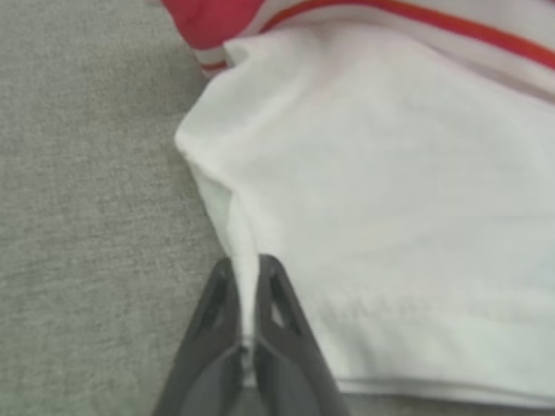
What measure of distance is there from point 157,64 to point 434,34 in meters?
0.085

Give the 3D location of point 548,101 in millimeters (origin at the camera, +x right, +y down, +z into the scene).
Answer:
(65, -25, 112)

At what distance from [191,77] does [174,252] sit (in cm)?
6.8

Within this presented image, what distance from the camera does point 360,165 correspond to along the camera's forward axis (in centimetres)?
10.9

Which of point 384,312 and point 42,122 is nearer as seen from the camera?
point 384,312

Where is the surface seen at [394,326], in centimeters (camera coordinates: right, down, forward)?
(2.3, 2.4, 8.8)

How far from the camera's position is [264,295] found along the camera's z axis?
8.6 cm

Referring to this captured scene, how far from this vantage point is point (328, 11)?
0.128 m

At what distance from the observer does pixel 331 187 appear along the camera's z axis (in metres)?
0.109

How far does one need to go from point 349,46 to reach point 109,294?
89 mm

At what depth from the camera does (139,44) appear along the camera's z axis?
0.159 meters

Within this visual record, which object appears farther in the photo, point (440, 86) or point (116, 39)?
point (116, 39)

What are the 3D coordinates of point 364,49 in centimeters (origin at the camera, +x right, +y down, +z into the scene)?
(2.3, -4.1, 12.4)

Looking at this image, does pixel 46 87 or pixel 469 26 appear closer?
pixel 469 26

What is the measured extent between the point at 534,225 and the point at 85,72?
0.135 m

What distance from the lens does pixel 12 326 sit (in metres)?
0.089

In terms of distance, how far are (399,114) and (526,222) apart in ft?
0.126

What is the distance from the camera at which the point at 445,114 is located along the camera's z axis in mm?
111

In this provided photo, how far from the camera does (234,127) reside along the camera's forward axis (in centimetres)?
12.0

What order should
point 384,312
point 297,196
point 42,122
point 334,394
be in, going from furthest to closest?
1. point 42,122
2. point 297,196
3. point 384,312
4. point 334,394

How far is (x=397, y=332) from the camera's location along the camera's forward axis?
8.8 centimetres

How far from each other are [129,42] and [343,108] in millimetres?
87

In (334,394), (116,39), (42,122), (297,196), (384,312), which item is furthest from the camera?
(116,39)
